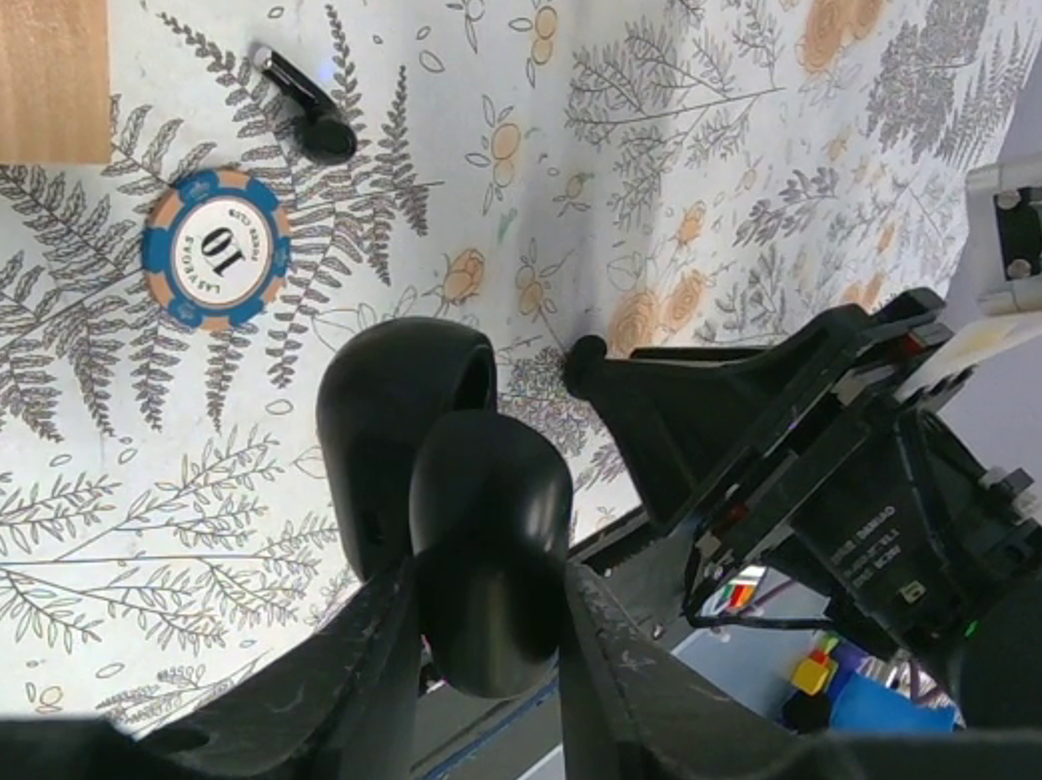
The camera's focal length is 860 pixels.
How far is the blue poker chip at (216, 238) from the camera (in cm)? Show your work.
True size ≈ 3.9 cm
Edge pixels: (216, 170), (216, 330)
Apparent size = 330 - 170 = 160 px
Distance = focal length × true size / apparent size = 860 × 3.9 / 160 = 21.0 cm
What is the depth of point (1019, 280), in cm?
22.6
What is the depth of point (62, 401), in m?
0.201
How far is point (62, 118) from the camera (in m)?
0.164
